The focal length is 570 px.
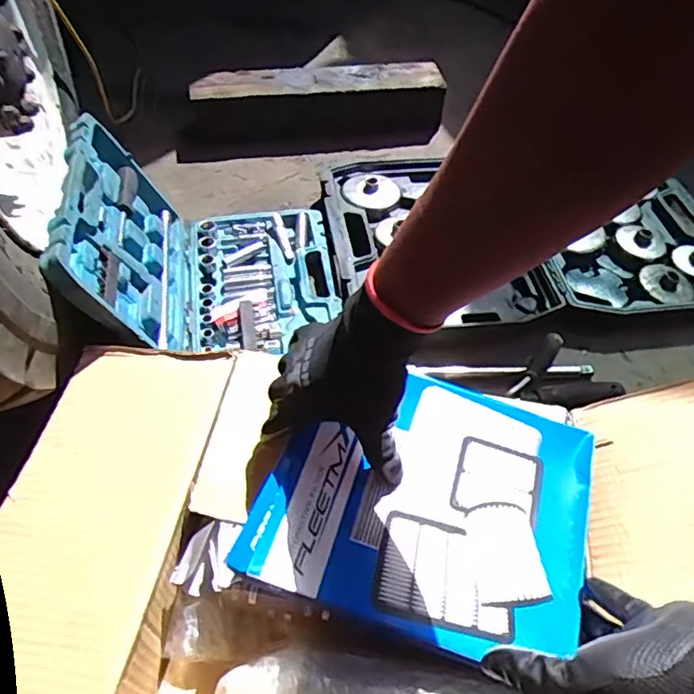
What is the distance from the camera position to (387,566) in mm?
419

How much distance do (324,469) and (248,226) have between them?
487mm

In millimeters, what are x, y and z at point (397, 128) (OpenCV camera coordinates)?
(94, -401, 1045)

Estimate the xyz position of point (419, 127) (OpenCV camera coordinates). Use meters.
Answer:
(0.134, -0.407, 1.052)

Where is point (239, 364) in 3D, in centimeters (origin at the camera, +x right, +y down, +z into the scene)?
(-10.5, 1.7, 55.3)

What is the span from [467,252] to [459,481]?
0.217 metres

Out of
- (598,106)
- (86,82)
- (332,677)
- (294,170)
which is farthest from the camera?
(294,170)

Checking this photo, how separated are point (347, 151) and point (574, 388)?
57.2 centimetres

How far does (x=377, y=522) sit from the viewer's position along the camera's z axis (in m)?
0.436

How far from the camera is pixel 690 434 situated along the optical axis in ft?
1.511

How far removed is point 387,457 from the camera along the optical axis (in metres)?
0.426

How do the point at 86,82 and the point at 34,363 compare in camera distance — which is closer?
the point at 34,363

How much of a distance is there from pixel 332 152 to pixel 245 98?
167 mm

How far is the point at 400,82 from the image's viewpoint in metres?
0.993

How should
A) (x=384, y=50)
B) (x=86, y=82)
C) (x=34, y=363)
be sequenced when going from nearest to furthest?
(x=34, y=363)
(x=86, y=82)
(x=384, y=50)

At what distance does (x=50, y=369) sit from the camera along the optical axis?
53.1 centimetres

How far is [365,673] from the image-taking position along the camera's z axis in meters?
0.409

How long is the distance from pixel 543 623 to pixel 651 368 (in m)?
0.439

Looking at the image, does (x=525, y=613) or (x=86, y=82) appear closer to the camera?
(x=525, y=613)

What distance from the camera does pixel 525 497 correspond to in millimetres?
460

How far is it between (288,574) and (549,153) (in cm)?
31.6

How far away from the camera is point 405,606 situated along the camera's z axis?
0.403m

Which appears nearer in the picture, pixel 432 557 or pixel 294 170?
pixel 432 557
